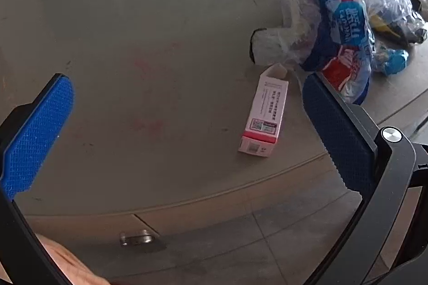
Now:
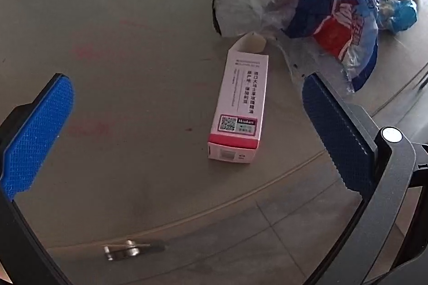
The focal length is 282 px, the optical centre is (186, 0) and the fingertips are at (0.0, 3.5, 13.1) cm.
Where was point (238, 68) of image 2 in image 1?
[266, 88]
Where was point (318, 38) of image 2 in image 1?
[325, 73]
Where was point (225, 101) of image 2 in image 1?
[255, 110]
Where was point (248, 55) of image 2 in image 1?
[274, 80]
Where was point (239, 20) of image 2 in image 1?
[269, 54]
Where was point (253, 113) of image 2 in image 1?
[274, 119]
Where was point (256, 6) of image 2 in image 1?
[283, 44]
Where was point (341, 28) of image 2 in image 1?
[343, 67]
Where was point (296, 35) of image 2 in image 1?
[310, 69]
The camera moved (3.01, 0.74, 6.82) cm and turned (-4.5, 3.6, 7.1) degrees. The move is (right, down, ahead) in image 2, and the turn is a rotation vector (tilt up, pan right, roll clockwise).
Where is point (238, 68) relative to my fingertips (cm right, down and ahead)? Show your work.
Same point in image 1: (266, 88)
Lens distortion: too large to triangulate
Estimated depth ≈ 17.0 cm
Right of the camera ≈ 3.3 cm
Down from the camera ≈ 4.3 cm
Offset = (right, down, depth) - fingertips = (3.3, 4.3, 17.0) - (0.0, 3.5, 13.1) = (3.3, 0.8, 3.9) cm
Between the fingers? no
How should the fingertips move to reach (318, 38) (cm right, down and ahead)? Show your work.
Same point in image 1: (325, 73)
Lens distortion: too large to triangulate
Estimated depth ≈ 18.4 cm
Right of the camera ≈ 9.4 cm
Down from the camera ≈ 2.7 cm
Offset = (right, down, depth) - fingertips = (9.4, 2.7, 18.4) - (0.0, 3.5, 13.1) = (9.4, -0.8, 5.3) cm
Between the fingers? no
